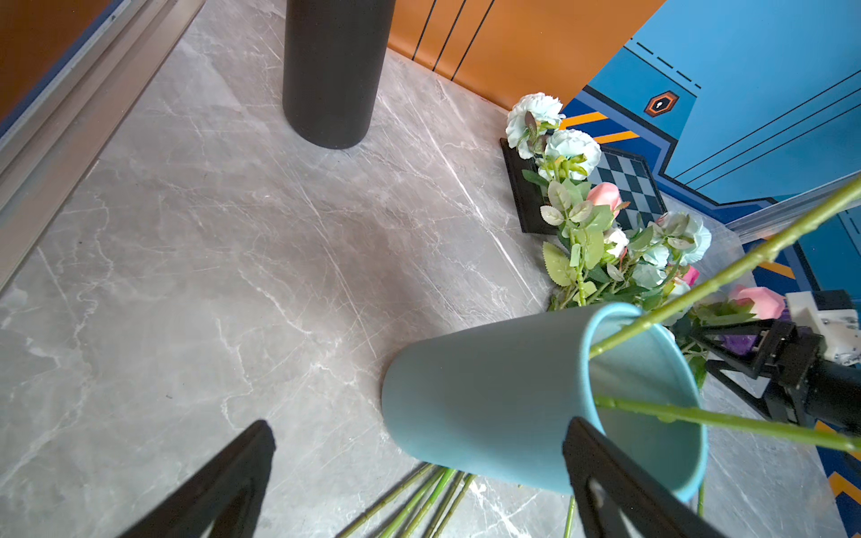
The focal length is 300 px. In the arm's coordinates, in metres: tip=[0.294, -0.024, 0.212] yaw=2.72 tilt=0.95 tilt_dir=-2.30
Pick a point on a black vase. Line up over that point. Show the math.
Black vase: pixel (336, 32)
Where the gripper would land: (331, 418)
Error right in the image: about -0.045 m
Error up in the image: about 0.270 m
Image right, in the arm's axes = (cos(yaw), sin(yaw)) = (cos(2.72), sin(2.72)) = (-0.912, 0.409)
Image up, in the arm's axes = (-sin(yaw), cos(yaw)) = (-0.409, -0.912)
Move = error right * image right + error up * image up = -0.045 * (-0.912, 0.409) + 0.270 * (-0.409, -0.912) = (-0.069, -0.265) m
Target = tip + move = (0.294, -0.024) + (-0.069, -0.265) = (0.225, -0.289) m
Length of the move = sqrt((-0.069)^2 + (-0.265)^2) = 0.274 m
Lined up to begin with (within 0.02 m)? 0.274 >= 0.02, so no
